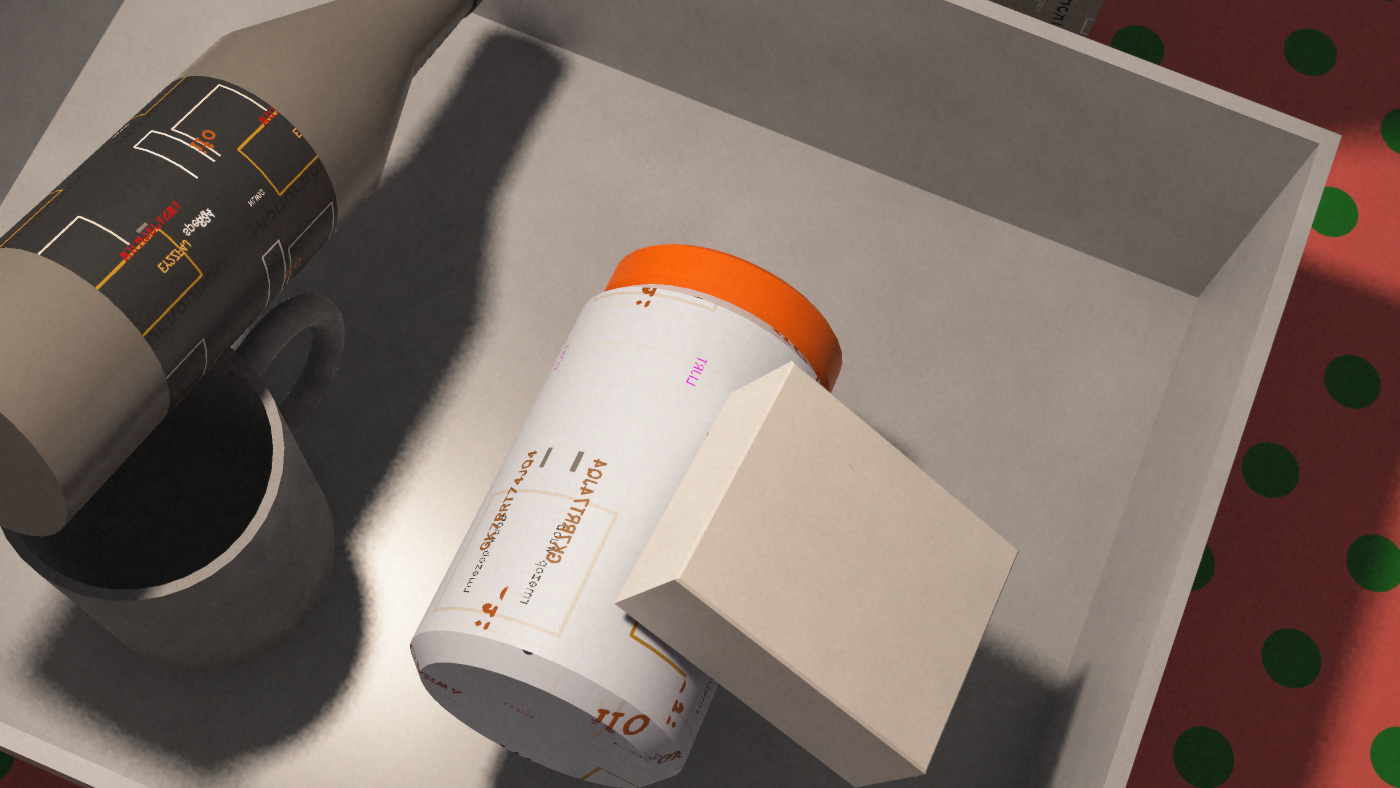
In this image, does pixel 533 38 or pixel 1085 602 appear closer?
pixel 1085 602

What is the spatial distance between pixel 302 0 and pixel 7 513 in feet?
0.873

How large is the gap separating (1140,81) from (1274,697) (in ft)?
0.678

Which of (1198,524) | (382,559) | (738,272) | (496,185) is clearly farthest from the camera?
(496,185)

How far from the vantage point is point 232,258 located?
47.6 centimetres

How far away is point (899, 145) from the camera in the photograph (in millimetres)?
630

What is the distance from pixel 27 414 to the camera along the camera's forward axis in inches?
16.91

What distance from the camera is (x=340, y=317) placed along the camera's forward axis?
0.565 metres

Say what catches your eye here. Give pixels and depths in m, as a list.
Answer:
- jar [595,513]: 0.485 m
- box [822,579]: 0.465 m

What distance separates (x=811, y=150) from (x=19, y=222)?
11.21 inches

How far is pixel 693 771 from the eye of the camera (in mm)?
582

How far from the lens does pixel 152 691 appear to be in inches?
22.92

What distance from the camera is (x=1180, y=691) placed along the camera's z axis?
60.0 centimetres

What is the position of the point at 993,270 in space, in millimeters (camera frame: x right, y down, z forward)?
(101, -43, 642)

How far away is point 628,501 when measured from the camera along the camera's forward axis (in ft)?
1.597

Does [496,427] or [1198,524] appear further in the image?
[496,427]

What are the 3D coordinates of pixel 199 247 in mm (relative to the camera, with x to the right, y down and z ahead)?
(-126, -37, 468)

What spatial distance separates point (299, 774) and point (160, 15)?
275 millimetres
